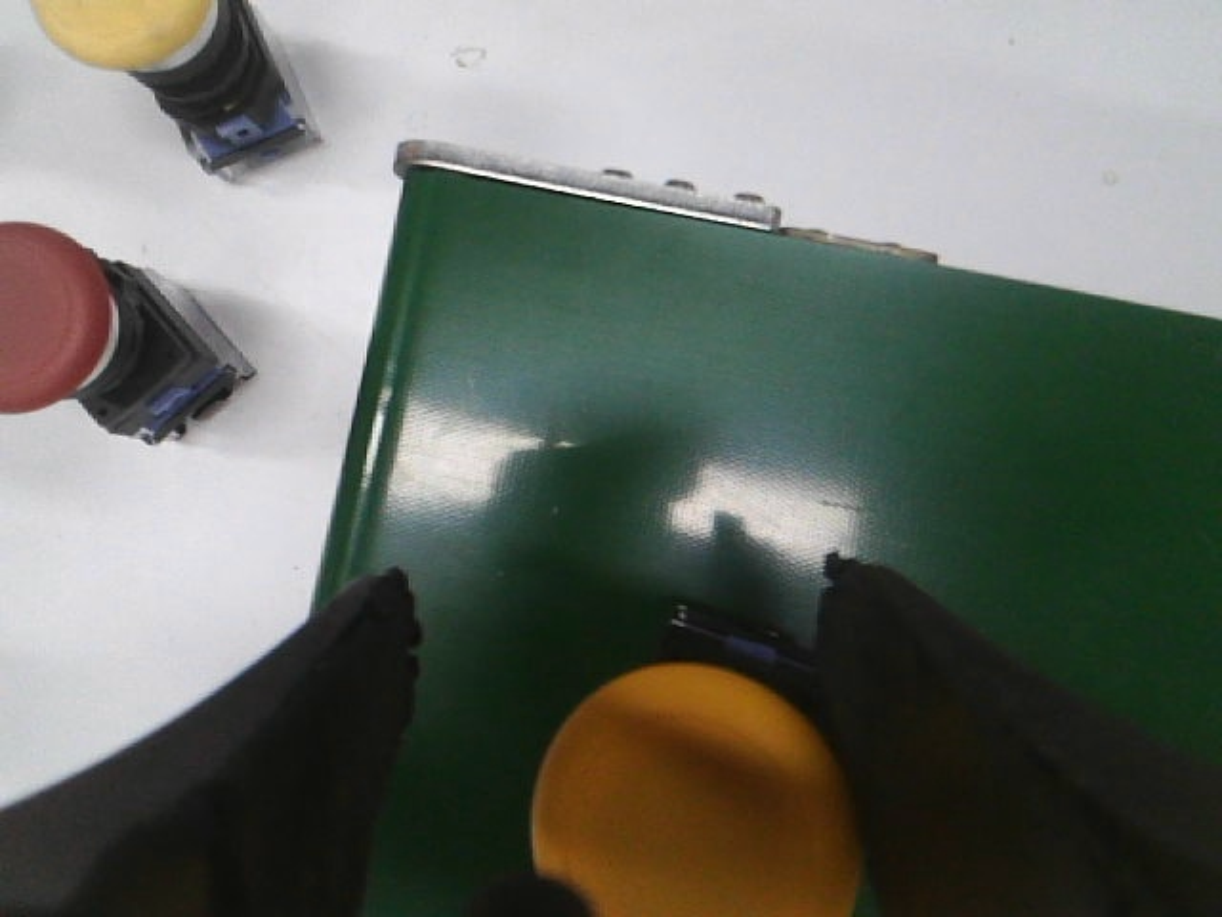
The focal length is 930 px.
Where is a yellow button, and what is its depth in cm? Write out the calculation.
Pixel: (694, 797)
Edges: (535, 789), (846, 789)
Apparent span = 846 - 535 = 311 px
Actual span ~ 3.8 cm
Distance from the camera = focal length * actual span / apparent span = 930 * 3.8 / 311 = 11.4 cm
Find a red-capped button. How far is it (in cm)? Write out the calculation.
Pixel: (58, 314)
Edges: (56, 232), (56, 400)
Apparent span = 400 - 232 = 168 px
Actual span ~ 3.3 cm
Distance from the camera = focal length * actual span / apparent span = 930 * 3.3 / 168 = 18.3 cm
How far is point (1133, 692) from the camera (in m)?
0.183
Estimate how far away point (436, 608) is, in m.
0.186
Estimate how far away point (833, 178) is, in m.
0.263
